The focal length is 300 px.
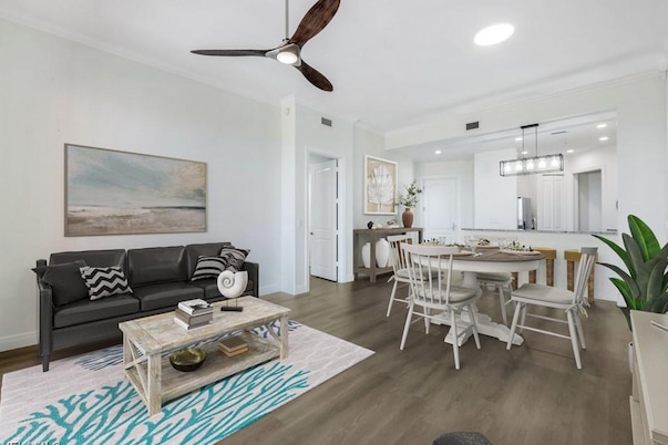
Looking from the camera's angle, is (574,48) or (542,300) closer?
(542,300)

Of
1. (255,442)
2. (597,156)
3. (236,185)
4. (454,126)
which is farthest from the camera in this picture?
(597,156)

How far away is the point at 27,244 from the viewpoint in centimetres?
288

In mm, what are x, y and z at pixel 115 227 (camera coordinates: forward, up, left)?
(3349, -56, 2393)

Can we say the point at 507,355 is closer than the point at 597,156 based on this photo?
Yes

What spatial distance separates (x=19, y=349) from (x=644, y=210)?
6.76m

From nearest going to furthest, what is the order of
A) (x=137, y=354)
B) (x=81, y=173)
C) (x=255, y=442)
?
1. (x=255, y=442)
2. (x=137, y=354)
3. (x=81, y=173)

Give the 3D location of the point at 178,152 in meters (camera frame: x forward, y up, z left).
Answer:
(3.83, 0.88, 1.95)

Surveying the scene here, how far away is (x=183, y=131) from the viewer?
3865 millimetres

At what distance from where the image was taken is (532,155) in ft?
21.3

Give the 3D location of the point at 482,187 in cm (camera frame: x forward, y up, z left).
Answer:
(643, 75, -320)

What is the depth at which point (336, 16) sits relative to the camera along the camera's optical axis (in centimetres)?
272

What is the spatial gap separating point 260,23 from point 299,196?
7.88 ft

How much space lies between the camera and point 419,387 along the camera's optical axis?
2126 millimetres

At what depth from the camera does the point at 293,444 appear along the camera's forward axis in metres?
1.61

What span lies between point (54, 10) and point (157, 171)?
63.3 inches

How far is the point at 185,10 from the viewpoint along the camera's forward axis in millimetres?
2678

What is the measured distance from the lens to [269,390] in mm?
2091

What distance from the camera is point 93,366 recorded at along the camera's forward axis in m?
2.44

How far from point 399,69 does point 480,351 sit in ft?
10.7

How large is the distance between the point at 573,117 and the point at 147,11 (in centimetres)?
522

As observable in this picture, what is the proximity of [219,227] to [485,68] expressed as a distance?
3.97 metres

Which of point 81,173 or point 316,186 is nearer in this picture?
point 81,173
